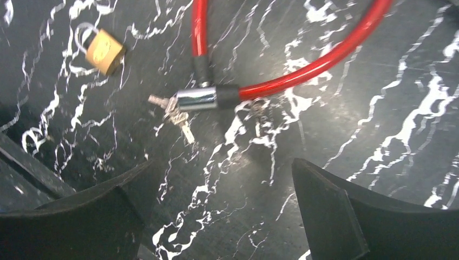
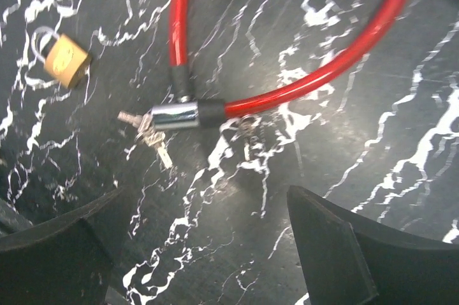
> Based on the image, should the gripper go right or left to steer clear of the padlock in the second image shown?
right
